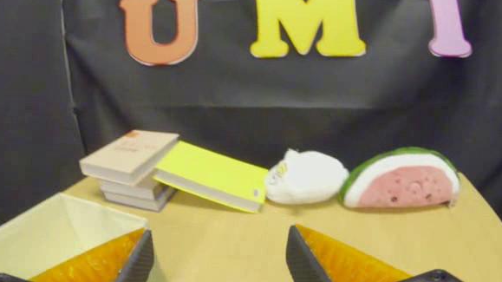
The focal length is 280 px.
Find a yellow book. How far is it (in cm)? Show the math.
Location: (198, 171)
Edge pixels: (162, 159), (264, 193)
Apparent size = sqrt((264 - 162)**2 + (193 - 159)**2) = 108 px
True size ~ 25.6 cm
Depth = focal length * true size / apparent size = 280 * 25.6 / 108 = 66.4 cm
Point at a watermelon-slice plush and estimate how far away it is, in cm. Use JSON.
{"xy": [403, 180], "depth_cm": 49.8}
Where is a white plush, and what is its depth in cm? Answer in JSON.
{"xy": [306, 180], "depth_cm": 58.9}
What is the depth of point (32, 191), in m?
0.888
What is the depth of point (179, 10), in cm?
88.6
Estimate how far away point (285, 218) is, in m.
0.554
